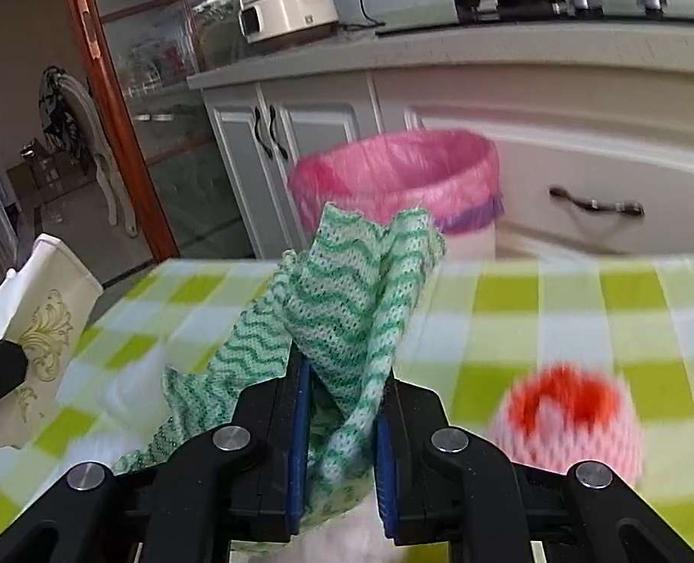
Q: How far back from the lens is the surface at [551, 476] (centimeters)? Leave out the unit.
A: 7.5
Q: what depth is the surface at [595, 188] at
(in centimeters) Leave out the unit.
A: 49.2
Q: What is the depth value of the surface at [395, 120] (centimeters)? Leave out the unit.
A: 70.6
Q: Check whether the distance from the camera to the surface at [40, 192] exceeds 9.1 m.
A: no
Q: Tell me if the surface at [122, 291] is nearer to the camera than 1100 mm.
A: no
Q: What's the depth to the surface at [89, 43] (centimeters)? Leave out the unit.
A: 109.3
